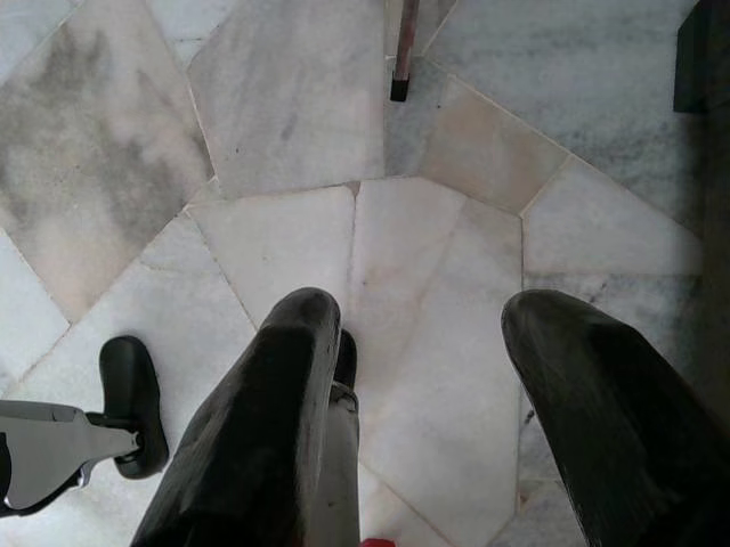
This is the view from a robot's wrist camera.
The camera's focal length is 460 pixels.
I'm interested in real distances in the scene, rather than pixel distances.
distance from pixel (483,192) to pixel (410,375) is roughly 27.6 cm
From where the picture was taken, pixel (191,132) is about 65.3 cm away.
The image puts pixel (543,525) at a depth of 63.9 cm.
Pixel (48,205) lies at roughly 65.6 cm from the camera.
